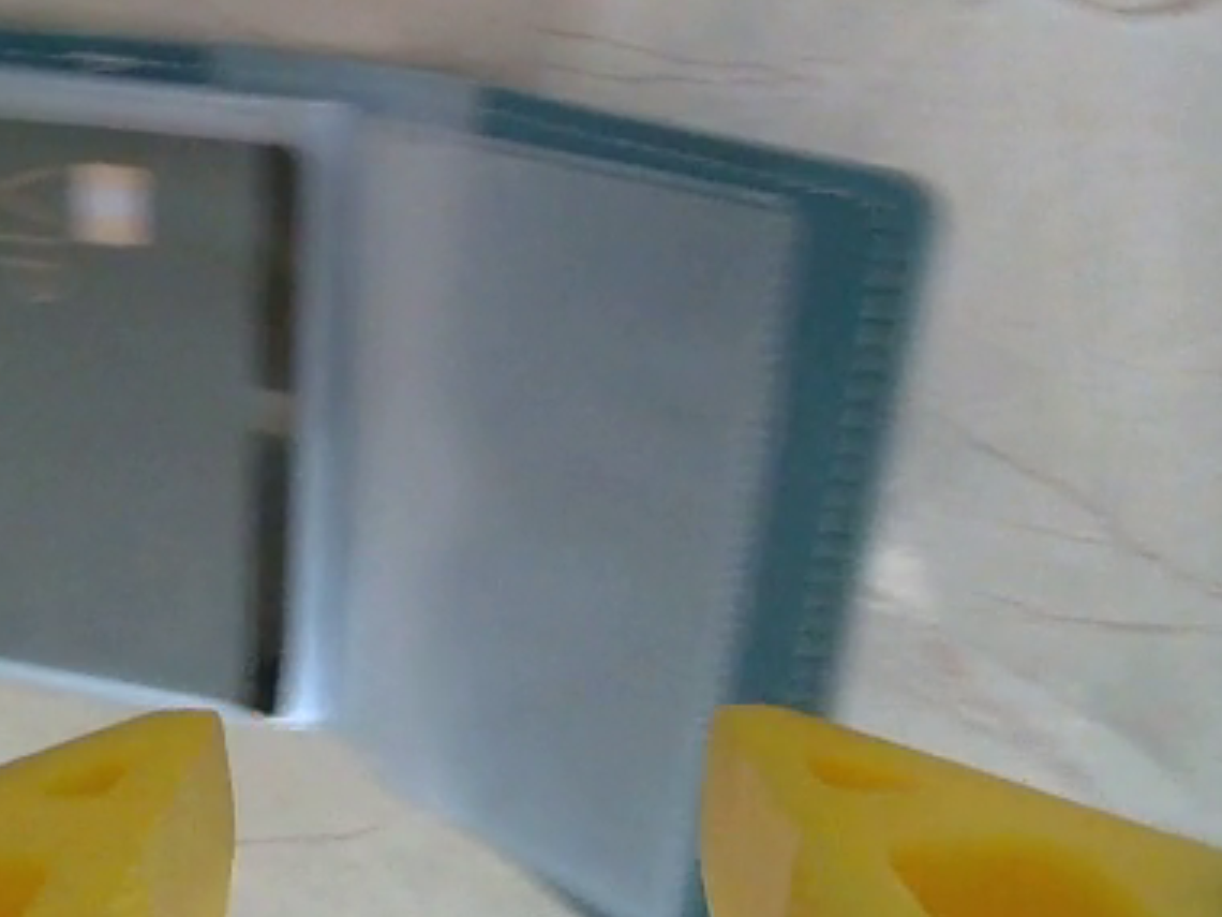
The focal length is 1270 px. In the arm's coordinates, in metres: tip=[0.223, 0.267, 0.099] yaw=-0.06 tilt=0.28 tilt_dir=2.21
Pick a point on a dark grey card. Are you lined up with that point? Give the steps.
Dark grey card: at (107, 455)
Where the gripper would land: (560, 436)
Gap right in the picture ~ -0.064 m
Gap up in the picture ~ -0.008 m
Picture right, in the arm's axes = (cos(yaw), sin(yaw)) = (cos(-0.06), sin(-0.06)) = (0.998, -0.060)
Picture up, in the arm's axes = (-sin(yaw), cos(yaw)) = (0.060, 0.998)
Move = gap right * picture right + gap up * picture up = -0.064 * (0.998, -0.060) + (-0.008) * (0.060, 0.998) = (-0.064, -0.004) m
Target = tip + move = (0.223, 0.267) + (-0.064, -0.004) = (0.159, 0.263) m
Distance to move = sqrt((-0.064)**2 + (-0.004)**2) = 0.064 m
Lined up (within 0.02 m)? 0.064 >= 0.02, so no
